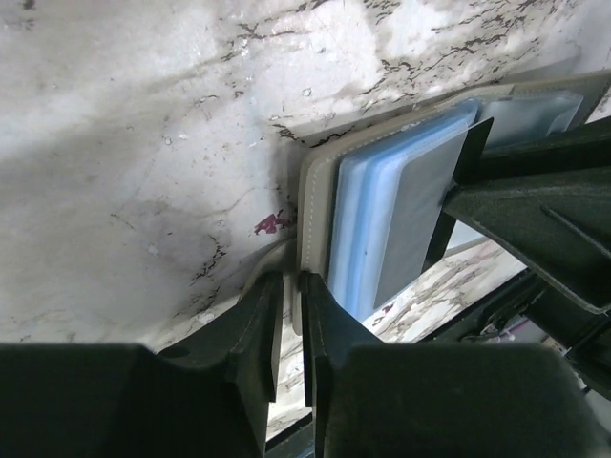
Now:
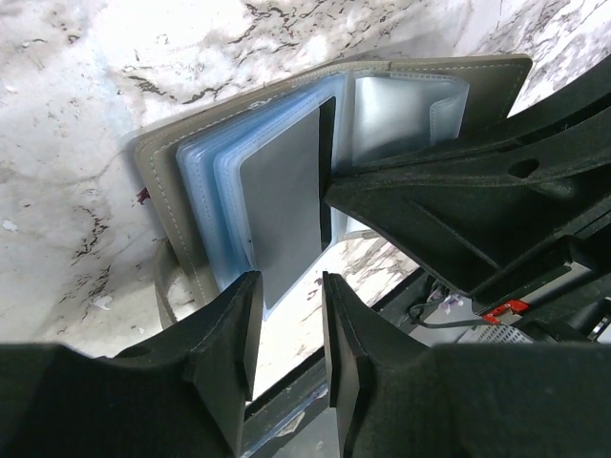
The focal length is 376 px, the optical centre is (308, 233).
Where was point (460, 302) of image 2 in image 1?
[511, 337]
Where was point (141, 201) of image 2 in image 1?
[257, 232]
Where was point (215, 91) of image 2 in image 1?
[339, 136]
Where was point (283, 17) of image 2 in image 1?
[409, 70]
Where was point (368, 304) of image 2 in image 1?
[424, 333]
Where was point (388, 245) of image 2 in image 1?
[455, 278]
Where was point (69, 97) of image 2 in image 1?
[223, 143]
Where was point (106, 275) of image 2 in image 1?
[214, 295]
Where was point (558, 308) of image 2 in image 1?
moved
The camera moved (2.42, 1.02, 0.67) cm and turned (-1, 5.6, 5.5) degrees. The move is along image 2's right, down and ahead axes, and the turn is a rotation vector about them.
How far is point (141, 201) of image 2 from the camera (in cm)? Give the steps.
Match in image 1: (257, 232)
Lens distortion: small
Corrected for the turn = (257, 232) rotated by (1, -5.6, -5.5) degrees = (219, 232)
Shift in x = 219 - 141 = 78 px
Pixels from centre = 219 - 308 = -89 px
Depth = (focal length × move right - pixels from centre × move ahead) / shift = (376 × 2.42 - (-89) × 0.67) / 78 = (909.92 - (-59.63)) / 78 = 969.55 / 78 = 12.4 cm
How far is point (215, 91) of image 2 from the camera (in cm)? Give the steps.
Match in image 1: (339, 136)
Lens distortion: small
Corrected for the turn = (339, 136) rotated by (1, -5.6, -5.5) degrees = (293, 128)
Shift in x = 293 - 215 = 78 px
Pixels from centre = 293 - 308 = -15 px
Depth = (focal length × move right - pixels from centre × move ahead) / shift = (376 × 2.42 - (-15) × 0.67) / 78 = (909.92 - (-10.05)) / 78 = 919.97 / 78 = 11.8 cm
